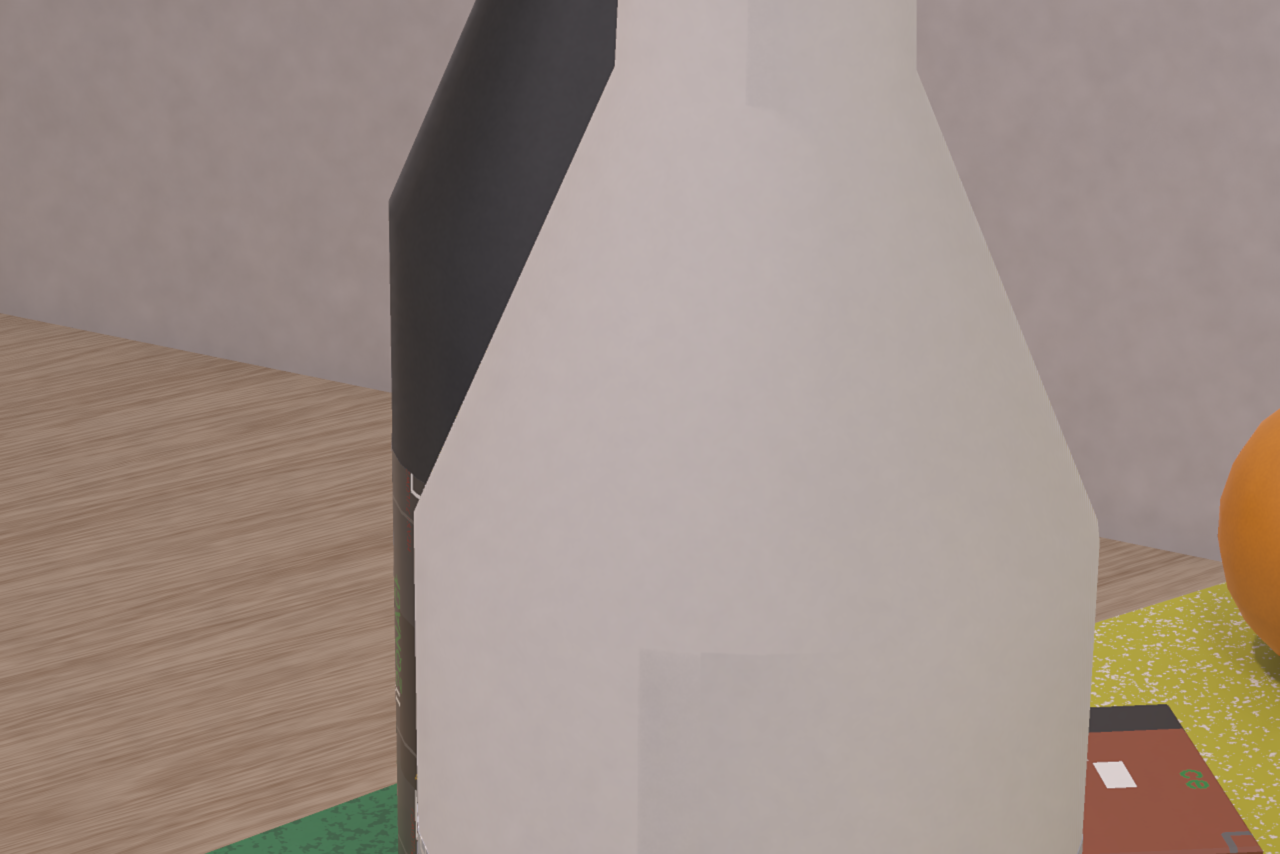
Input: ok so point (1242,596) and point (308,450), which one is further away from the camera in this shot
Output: point (308,450)
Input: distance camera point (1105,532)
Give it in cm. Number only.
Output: 320
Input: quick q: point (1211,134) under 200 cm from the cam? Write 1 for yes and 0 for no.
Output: 0
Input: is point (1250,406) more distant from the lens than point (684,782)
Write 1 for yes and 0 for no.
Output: 1
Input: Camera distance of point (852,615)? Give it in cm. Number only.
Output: 35
